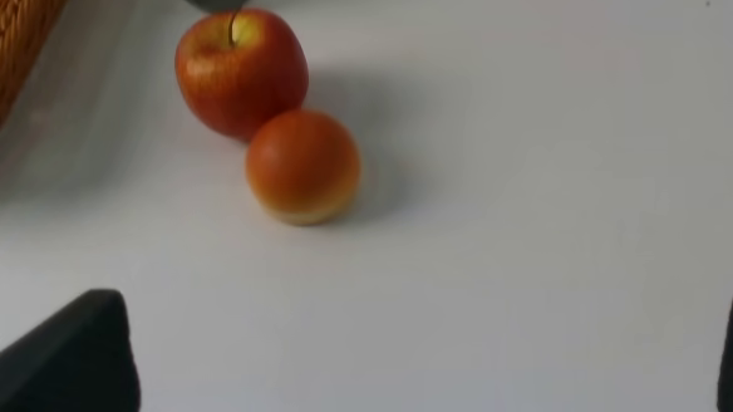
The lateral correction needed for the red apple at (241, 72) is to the left.
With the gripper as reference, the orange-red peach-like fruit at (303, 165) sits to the left.
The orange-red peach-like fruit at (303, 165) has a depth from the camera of 40.9 centimeters.
